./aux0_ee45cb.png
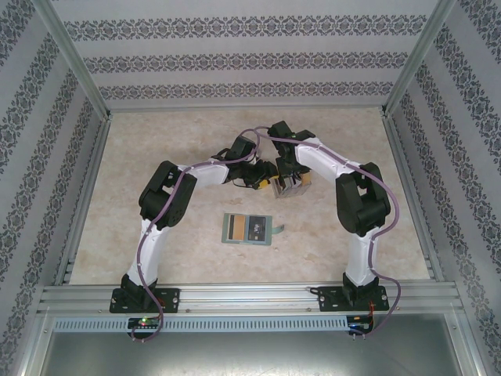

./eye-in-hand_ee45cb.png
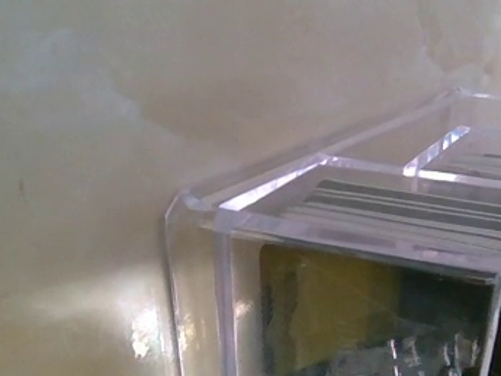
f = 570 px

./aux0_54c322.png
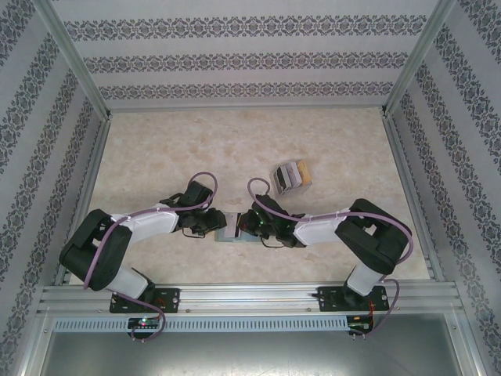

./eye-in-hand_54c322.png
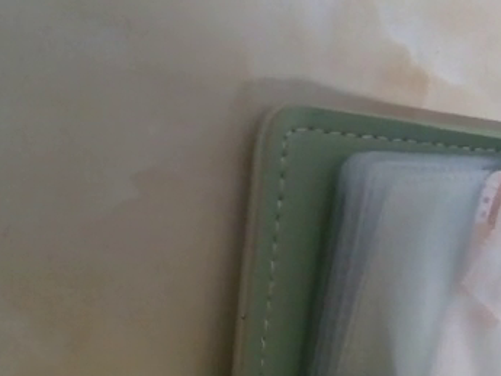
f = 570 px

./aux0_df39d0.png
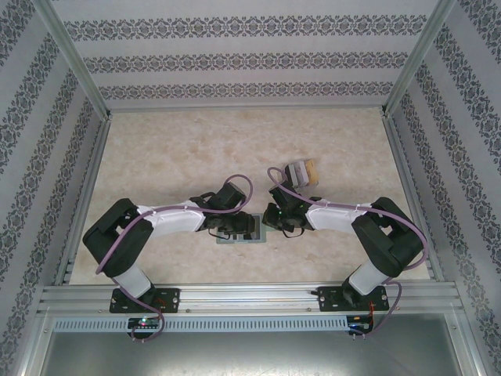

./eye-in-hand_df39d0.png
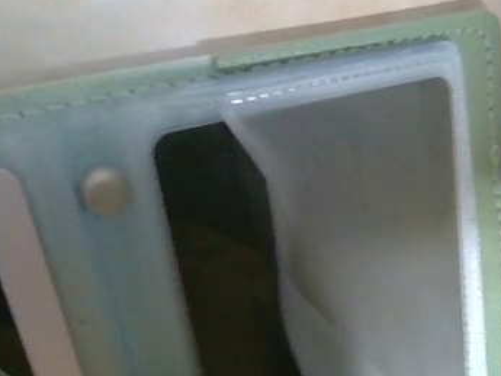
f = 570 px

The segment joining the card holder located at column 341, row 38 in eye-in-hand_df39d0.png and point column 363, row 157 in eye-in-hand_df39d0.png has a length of 2.0 cm.
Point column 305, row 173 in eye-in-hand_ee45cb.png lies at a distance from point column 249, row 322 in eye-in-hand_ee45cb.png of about 3.0 cm.
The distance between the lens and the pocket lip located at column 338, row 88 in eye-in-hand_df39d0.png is 9.5 cm.
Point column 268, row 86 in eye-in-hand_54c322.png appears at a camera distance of 8.0 cm.
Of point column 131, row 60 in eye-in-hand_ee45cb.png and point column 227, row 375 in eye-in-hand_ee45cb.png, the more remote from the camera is point column 227, row 375 in eye-in-hand_ee45cb.png.
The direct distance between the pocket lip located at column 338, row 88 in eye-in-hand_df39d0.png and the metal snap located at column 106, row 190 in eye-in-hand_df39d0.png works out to 4.0 cm.
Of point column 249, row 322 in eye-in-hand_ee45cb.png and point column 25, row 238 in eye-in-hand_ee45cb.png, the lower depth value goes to point column 25, row 238 in eye-in-hand_ee45cb.png.
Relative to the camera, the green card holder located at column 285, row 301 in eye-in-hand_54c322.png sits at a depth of 8.6 cm.
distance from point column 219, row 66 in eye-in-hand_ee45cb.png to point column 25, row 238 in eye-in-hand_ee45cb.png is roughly 3.7 cm
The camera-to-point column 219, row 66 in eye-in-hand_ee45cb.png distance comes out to 8.8 cm.
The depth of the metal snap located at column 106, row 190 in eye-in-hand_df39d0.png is 8.3 cm.
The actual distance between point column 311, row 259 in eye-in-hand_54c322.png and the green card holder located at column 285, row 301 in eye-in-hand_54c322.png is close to 0.8 cm.
